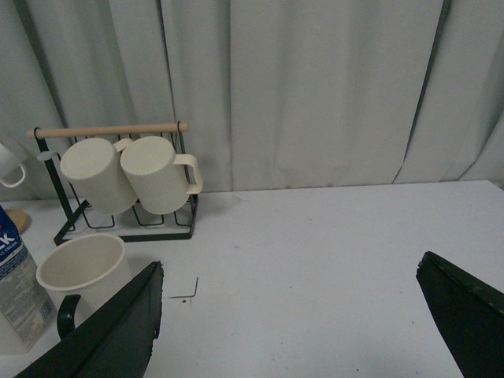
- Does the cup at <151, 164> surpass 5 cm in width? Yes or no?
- Yes
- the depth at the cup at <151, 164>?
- Around 42.5 cm.
